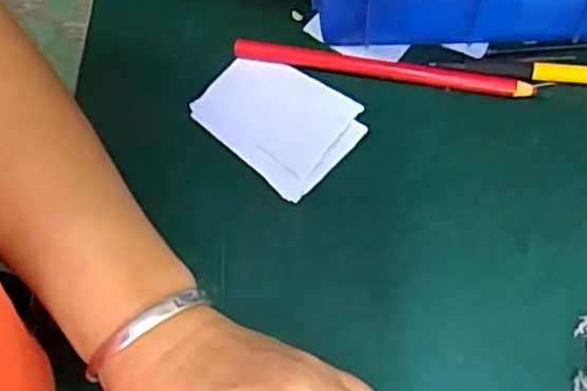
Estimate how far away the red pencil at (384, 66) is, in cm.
35.2
